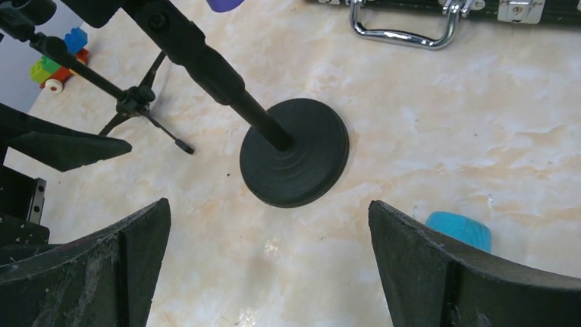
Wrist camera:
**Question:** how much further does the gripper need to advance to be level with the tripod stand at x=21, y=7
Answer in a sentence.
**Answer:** Measured along the approach axis, the fingertips are short of the tripod stand at x=21, y=7 by 19.5 centimeters.

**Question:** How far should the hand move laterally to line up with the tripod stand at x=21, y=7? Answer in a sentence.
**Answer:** Lining my fingers up with the tripod stand at x=21, y=7 takes a sideways move of 21.1 centimeters left.

